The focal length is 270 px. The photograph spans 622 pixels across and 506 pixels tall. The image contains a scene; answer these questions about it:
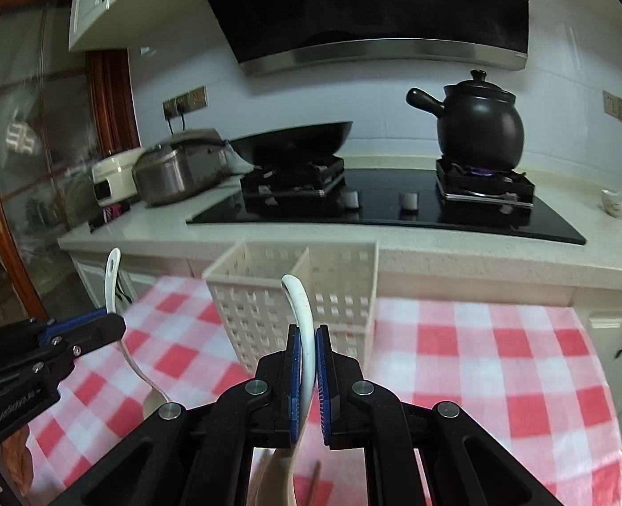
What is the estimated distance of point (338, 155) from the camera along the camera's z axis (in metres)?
0.895

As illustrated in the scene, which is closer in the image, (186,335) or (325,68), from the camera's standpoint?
(186,335)

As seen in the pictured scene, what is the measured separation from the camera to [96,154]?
103.2cm

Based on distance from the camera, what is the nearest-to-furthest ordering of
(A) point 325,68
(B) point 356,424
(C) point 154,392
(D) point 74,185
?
(B) point 356,424, (C) point 154,392, (A) point 325,68, (D) point 74,185

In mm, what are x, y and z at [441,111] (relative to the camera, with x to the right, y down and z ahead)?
(272, -296, 470)

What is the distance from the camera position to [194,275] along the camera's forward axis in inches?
21.40

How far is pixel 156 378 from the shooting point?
0.977 feet

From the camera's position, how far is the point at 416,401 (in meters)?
0.242

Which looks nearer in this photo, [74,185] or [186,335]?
[186,335]

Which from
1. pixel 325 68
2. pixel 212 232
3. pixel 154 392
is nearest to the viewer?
pixel 154 392

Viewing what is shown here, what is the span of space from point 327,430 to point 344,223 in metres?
0.387

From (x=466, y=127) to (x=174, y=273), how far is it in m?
0.689

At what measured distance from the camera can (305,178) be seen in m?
0.596

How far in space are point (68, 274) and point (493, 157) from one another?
1.665 m

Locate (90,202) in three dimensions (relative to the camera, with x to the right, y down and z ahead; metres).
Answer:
(-1.223, -0.301, 1.152)

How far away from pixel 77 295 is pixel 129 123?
0.910 m

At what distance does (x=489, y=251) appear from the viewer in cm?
31.4

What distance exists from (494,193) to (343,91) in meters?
0.582

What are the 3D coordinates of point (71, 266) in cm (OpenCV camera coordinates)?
(-118.5, 4.7, 97.6)

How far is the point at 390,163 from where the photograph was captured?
32.28 inches

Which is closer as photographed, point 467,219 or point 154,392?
point 154,392

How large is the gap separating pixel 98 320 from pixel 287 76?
3.099ft

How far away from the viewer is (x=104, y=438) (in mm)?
202
